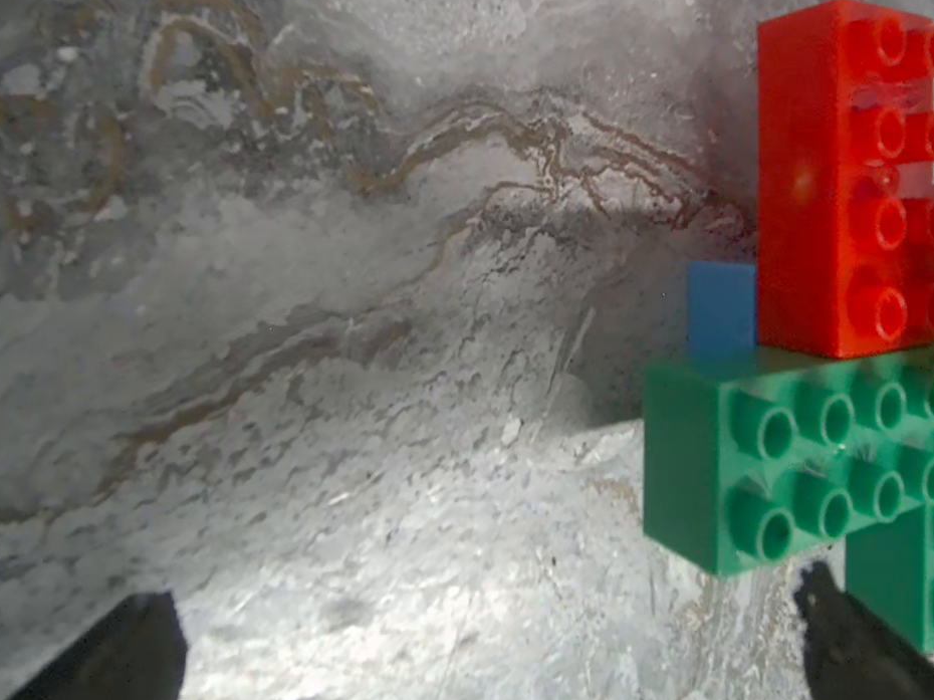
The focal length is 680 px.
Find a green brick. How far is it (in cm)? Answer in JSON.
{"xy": [798, 450], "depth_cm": 11.7}
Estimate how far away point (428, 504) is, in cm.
12.8
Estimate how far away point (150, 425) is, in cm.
10.5
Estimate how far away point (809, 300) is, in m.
0.130
